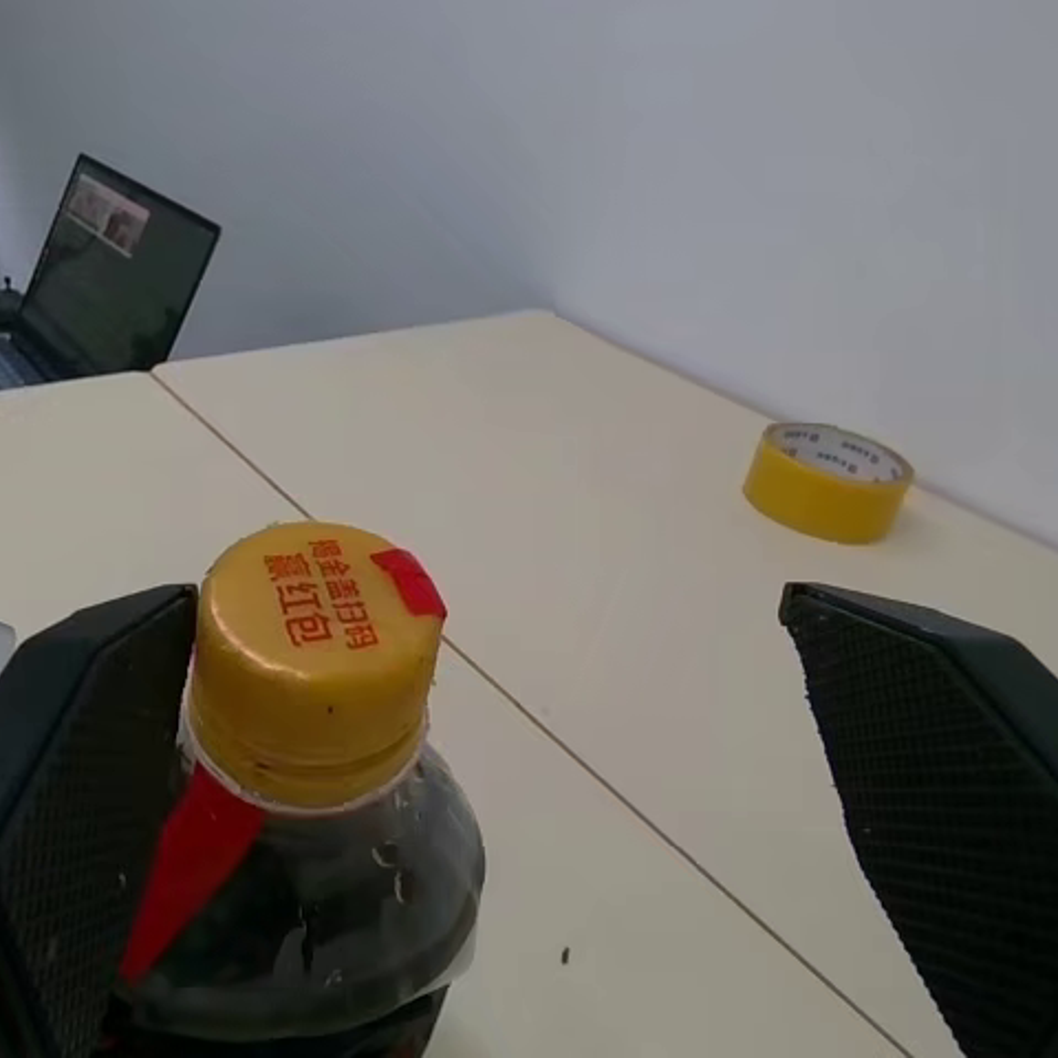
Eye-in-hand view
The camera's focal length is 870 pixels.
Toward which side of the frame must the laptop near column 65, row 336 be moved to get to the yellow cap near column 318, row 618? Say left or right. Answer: right
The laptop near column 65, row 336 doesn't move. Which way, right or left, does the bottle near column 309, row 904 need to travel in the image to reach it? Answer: left
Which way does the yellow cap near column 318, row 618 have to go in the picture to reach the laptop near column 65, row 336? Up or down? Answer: up
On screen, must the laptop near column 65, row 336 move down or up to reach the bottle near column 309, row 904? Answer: down
